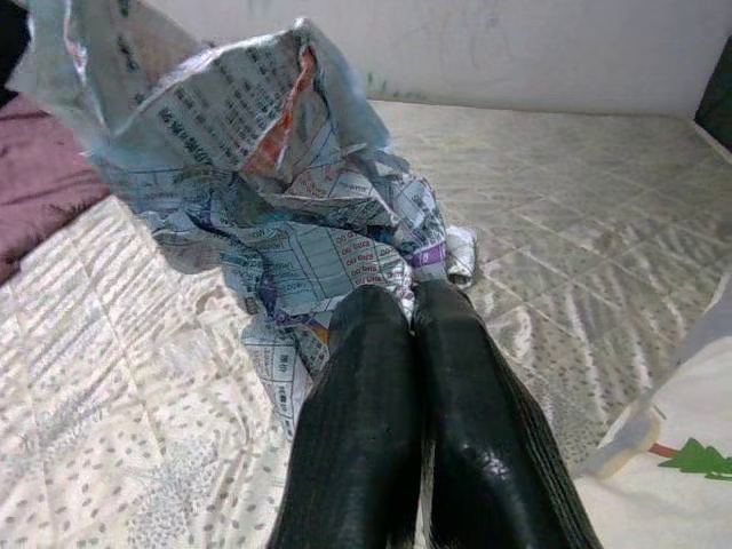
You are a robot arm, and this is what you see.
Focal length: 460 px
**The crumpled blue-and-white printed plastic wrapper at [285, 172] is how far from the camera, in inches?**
4.0in.

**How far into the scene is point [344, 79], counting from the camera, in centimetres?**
9.8cm.

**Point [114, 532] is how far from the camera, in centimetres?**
40.5cm.

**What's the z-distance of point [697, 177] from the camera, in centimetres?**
92.9cm.

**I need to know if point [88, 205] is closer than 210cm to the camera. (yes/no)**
Yes.

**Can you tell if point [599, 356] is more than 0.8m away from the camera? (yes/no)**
No.

